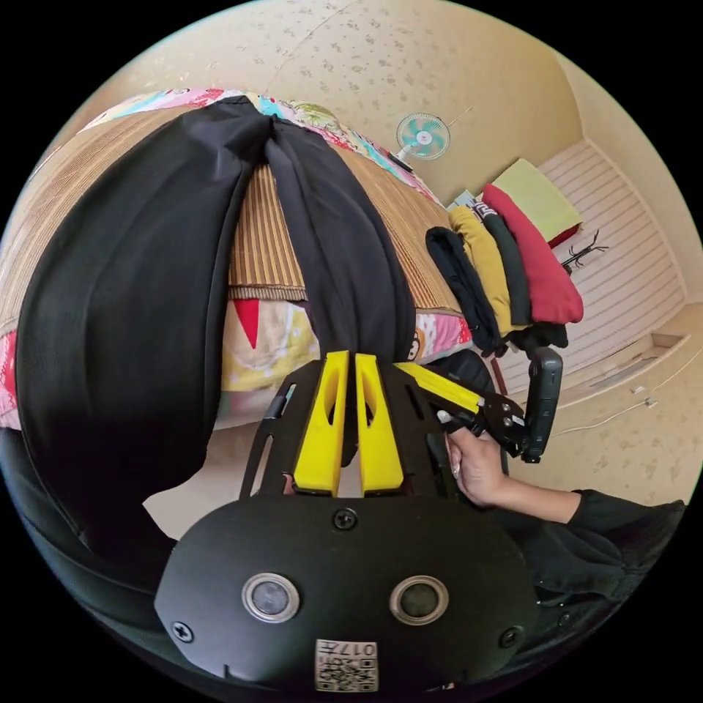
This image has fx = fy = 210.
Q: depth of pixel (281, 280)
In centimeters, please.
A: 20.0 centimeters
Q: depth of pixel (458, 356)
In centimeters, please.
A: 51.2 centimeters
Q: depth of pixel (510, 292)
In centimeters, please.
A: 41.3 centimeters
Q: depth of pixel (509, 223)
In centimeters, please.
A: 37.9 centimeters
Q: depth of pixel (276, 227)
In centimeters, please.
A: 22.2 centimeters
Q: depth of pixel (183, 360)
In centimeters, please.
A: 13.0 centimeters
